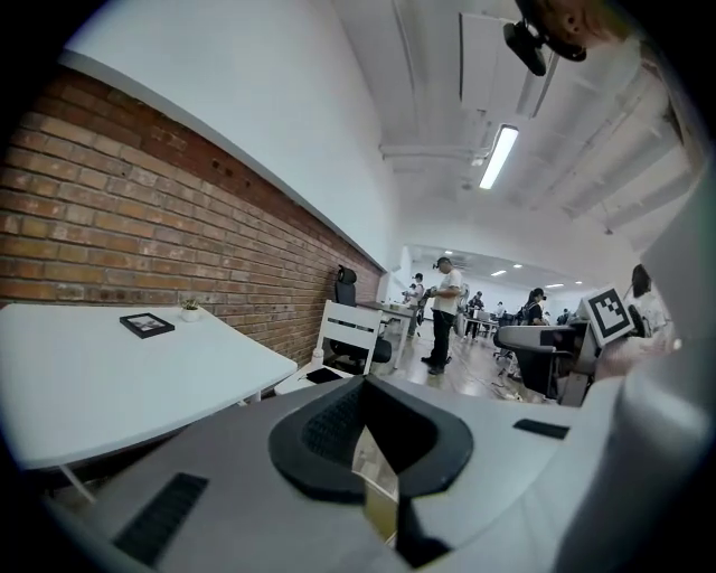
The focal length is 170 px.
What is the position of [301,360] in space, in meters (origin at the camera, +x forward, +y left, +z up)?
(1.382, 0.508, -0.652)

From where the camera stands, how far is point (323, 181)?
1023 millimetres

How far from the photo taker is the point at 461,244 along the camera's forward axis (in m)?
2.962

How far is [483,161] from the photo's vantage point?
1.600 metres

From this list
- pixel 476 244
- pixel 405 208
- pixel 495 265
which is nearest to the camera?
pixel 476 244

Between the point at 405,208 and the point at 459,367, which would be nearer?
the point at 459,367

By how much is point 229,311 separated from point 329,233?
3.340ft

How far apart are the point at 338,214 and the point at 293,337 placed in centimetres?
103.3

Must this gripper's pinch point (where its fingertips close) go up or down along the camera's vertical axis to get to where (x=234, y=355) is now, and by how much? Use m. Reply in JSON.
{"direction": "down", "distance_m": 0.110}

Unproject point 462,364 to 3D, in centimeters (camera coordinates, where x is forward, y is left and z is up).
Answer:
(246.7, -175.8, -131.1)

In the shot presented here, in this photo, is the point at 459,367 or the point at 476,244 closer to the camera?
the point at 459,367

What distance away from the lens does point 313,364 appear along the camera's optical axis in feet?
2.997

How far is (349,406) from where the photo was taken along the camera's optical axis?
3.55 inches

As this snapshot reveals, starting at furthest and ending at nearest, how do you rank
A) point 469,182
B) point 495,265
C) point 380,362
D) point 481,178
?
point 495,265 > point 469,182 > point 481,178 > point 380,362

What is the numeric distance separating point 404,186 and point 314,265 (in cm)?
272.0

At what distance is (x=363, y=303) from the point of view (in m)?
2.330

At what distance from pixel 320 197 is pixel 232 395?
113.1cm

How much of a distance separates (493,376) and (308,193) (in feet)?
10.646

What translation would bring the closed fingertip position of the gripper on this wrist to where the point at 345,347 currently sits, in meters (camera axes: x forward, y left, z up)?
(1.361, 0.133, -0.491)

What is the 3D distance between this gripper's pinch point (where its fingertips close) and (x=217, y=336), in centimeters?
51.3

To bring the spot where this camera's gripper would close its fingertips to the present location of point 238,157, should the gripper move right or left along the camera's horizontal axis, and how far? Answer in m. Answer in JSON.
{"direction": "left", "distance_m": 0.525}

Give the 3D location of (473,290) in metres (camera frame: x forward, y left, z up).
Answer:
(4.361, -3.328, -0.091)

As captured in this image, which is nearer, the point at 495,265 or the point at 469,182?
the point at 469,182

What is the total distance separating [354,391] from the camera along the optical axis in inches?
3.77

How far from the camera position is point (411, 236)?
3.304 m

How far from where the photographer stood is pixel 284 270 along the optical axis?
1.053 m

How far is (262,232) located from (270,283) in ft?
1.009
